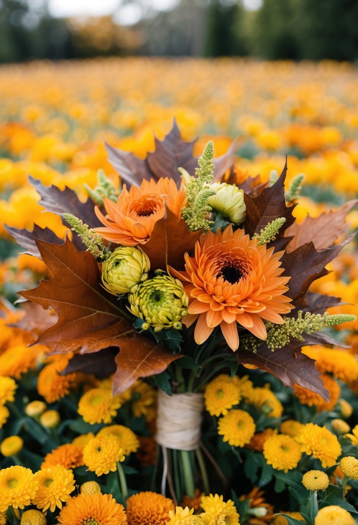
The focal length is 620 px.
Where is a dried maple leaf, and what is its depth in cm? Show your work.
Position in the image: (287, 365)
Edge pixels: (239, 349), (328, 393)
Span in pixels = √((328 - 239)² + (393 - 349)²) = 99 px
Real span ≈ 8.3 cm
Depth = focal length × real span / span in pixels = 620 × 8.3 / 99 = 52.0 cm
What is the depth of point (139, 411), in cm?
66.9
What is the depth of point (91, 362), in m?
0.614
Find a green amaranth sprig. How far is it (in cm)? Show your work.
Position in the image: (295, 328)
Edge pixels: (241, 345), (355, 316)
Span in pixels = √((355 - 241)² + (345 - 316)²) = 118 px
Real span ≈ 9.7 cm
Depth = focal length × real span / span in pixels = 620 × 9.7 / 118 = 51.0 cm
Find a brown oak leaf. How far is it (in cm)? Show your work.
Position in the image: (268, 207)
Edge pixels: (248, 235), (286, 160)
Span in pixels = √((286 - 248)² + (235 - 160)²) = 84 px
Real span ≈ 7.5 cm
Depth = focal length × real span / span in pixels = 620 × 7.5 / 84 = 55.4 cm
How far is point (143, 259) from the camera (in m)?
0.512
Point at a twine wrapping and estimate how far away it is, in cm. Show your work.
Position in the image: (179, 420)
Edge pixels: (177, 449), (182, 393)
Span in pixels = √((182 - 177)² + (449 - 393)²) = 56 px
Real span ≈ 5.5 cm
Depth = focal length × real span / span in pixels = 620 × 5.5 / 56 = 60.9 cm
